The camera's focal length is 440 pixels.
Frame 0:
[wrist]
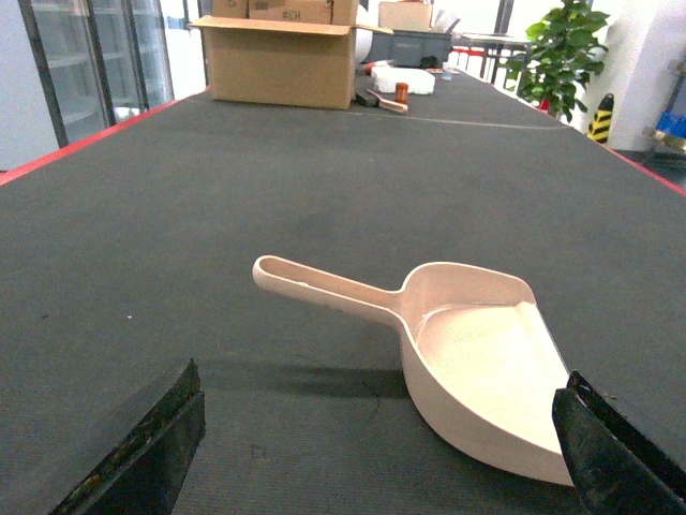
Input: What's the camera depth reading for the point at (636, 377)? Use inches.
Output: 15.4 in
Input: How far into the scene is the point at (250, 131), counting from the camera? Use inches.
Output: 47.6 in
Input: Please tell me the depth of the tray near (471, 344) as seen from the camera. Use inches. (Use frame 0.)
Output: 16.5 in
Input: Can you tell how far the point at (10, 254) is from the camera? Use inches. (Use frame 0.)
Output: 21.7 in
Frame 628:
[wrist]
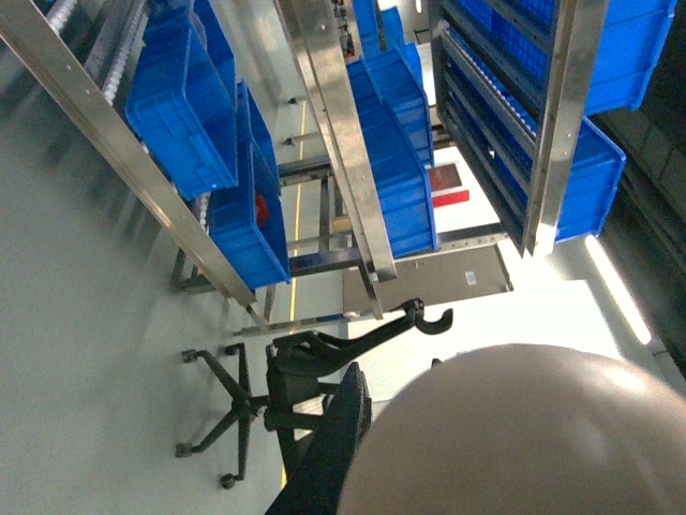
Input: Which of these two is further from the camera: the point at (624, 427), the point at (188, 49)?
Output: The point at (188, 49)
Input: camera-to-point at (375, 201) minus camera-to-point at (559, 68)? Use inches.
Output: 13.1 in
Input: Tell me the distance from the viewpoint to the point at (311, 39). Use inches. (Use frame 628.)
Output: 35.6 in
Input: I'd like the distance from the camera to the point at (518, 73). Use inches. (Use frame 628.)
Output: 49.5 in
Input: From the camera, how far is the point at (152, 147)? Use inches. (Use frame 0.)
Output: 40.4 in
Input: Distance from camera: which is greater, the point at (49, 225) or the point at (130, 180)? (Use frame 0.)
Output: The point at (130, 180)
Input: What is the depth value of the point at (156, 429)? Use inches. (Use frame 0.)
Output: 3.2 in
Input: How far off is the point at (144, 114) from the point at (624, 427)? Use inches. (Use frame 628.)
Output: 50.0 in
